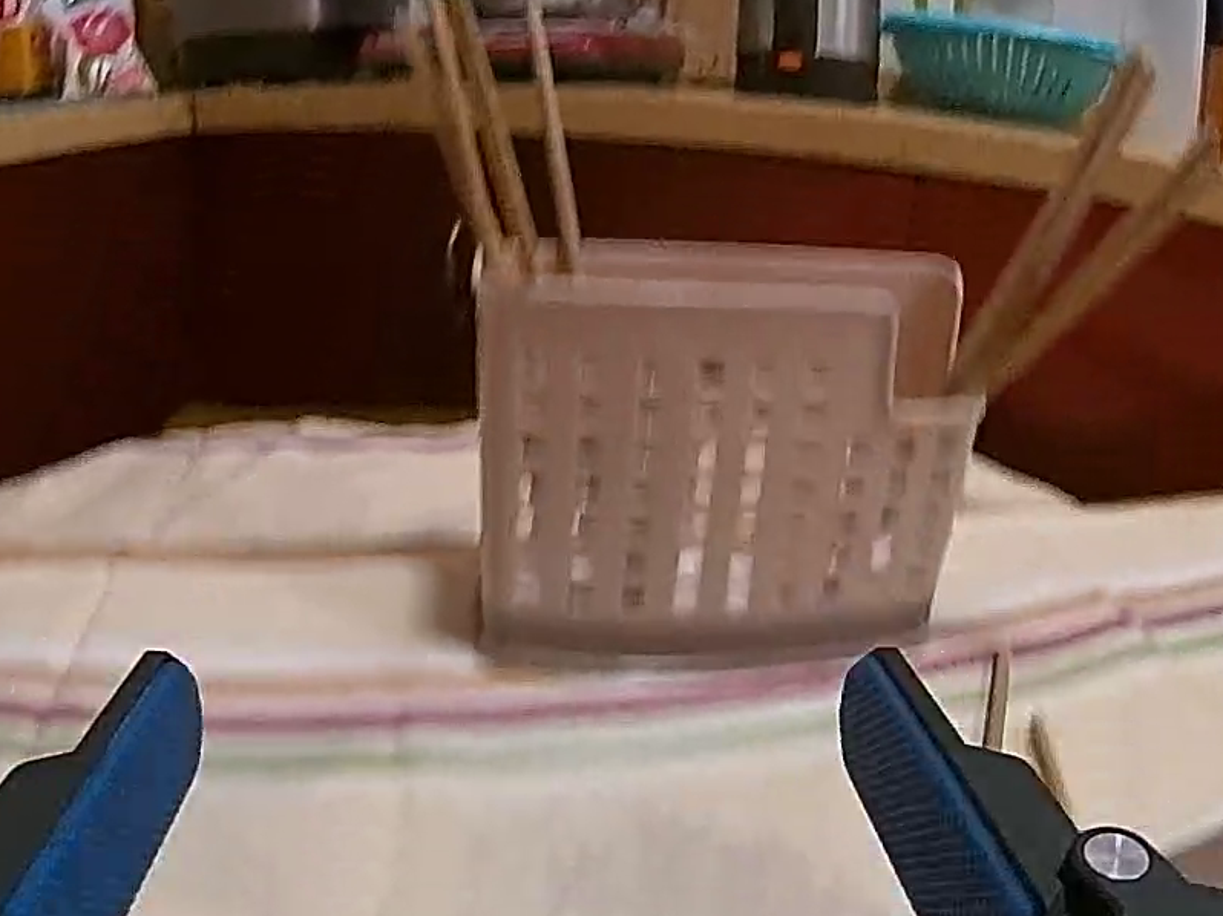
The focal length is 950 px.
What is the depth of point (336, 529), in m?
0.461
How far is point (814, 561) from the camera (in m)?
0.333
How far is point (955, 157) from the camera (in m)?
0.652
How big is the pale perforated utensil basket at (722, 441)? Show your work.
True size ~ 15.7 cm
Edge pixels: (730, 245), (730, 657)
Apparent size = 657 - 245 = 412 px
